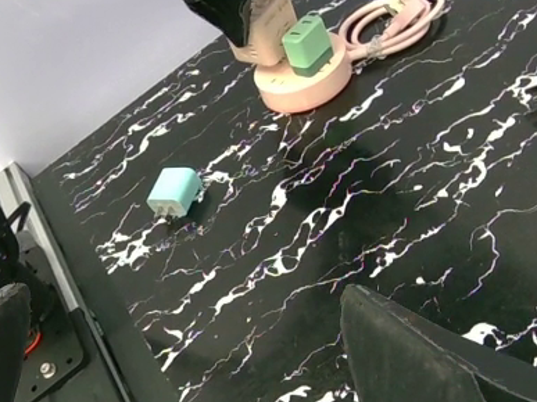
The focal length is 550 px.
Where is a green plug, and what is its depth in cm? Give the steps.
Position in the image: (305, 42)
Edge pixels: (296, 23), (319, 69)
Apparent size = √((319 − 296)² + (69 − 23)²) = 51 px
Real size ≈ 5.0 cm
Distance from the camera = focal length × real size ÷ apparent size = 550 × 5.0 ÷ 51 = 53.9 cm
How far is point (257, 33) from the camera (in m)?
0.531
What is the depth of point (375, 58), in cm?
56.8
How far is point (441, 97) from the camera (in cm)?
49.2
